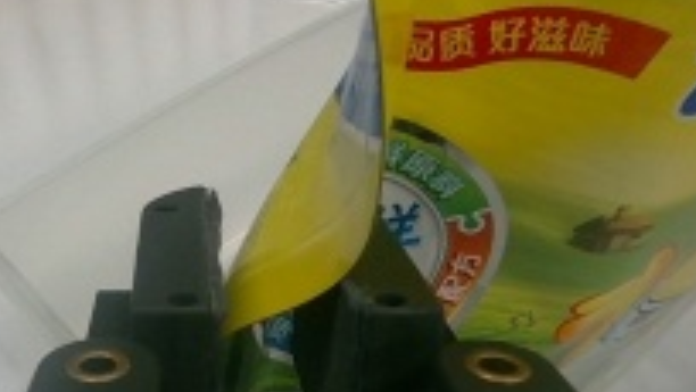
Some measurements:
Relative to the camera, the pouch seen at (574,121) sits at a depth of 8.9 cm.
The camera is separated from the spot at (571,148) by 9.1 cm.
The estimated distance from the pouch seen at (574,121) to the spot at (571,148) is 0.4 cm.
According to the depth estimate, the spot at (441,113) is 8.9 cm from the camera.
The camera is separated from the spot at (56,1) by 18.1 cm.
